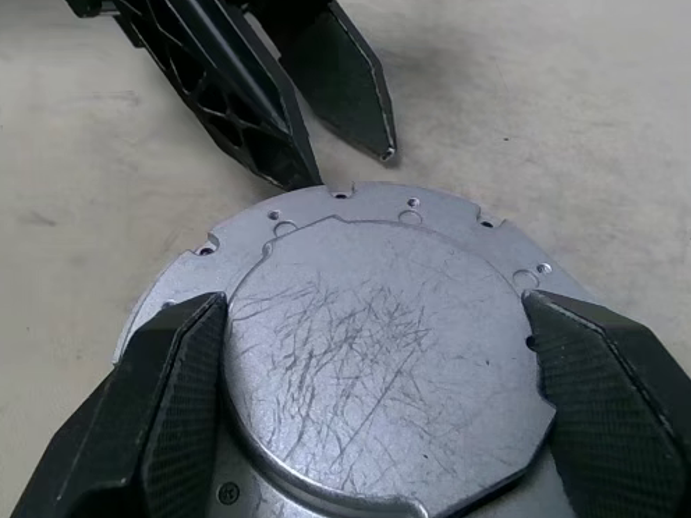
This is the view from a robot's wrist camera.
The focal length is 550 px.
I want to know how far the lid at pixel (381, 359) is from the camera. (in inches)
The estimated depth of the lid at pixel (381, 359) from the camera is 3.6 inches.
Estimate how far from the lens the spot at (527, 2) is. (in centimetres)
The distance from the camera to the spot at (527, 2) is 23.4 centimetres.
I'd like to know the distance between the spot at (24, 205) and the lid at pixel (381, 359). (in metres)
The vector from the spot at (24, 205) to the lid at pixel (381, 359) has a length of 0.110 metres.
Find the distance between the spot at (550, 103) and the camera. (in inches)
The depth of the spot at (550, 103) is 7.6 inches.
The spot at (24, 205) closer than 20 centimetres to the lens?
yes
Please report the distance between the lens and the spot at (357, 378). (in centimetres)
From the lens, the spot at (357, 378) is about 9.0 centimetres away.
